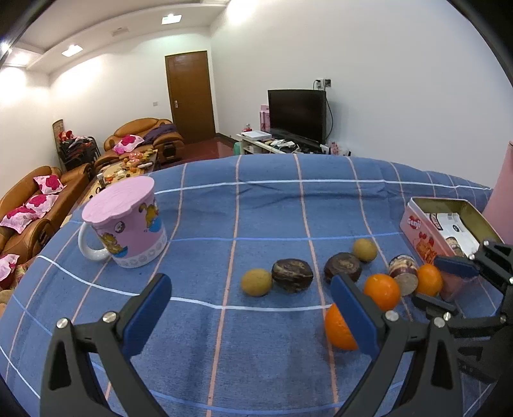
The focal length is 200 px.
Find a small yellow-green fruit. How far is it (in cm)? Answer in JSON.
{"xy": [257, 281], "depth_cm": 16.5}
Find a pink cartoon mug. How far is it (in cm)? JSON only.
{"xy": [123, 216], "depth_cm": 17.0}
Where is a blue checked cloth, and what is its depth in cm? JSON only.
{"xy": [223, 352], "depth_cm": 12.9}
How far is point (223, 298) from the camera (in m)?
0.172
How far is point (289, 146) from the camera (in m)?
1.608
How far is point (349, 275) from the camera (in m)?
0.159
